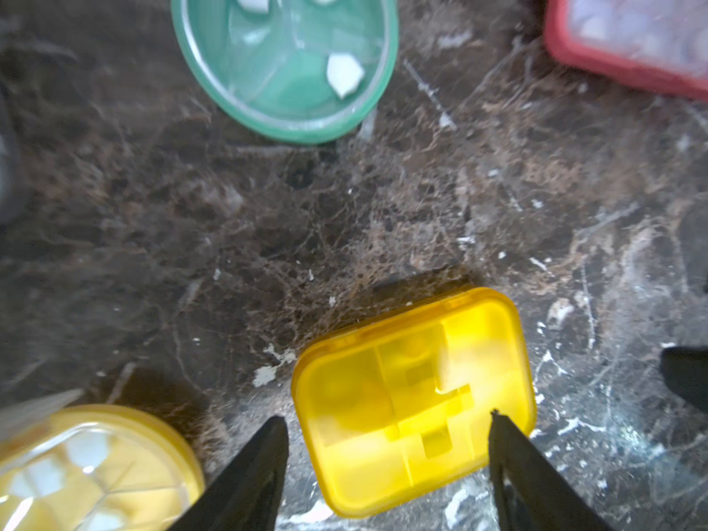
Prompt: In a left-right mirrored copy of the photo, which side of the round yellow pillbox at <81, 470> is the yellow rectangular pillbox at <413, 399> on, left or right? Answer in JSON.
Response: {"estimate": "left"}

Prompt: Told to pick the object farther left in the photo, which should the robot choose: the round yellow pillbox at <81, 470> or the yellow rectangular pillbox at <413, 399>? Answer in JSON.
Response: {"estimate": "the round yellow pillbox"}

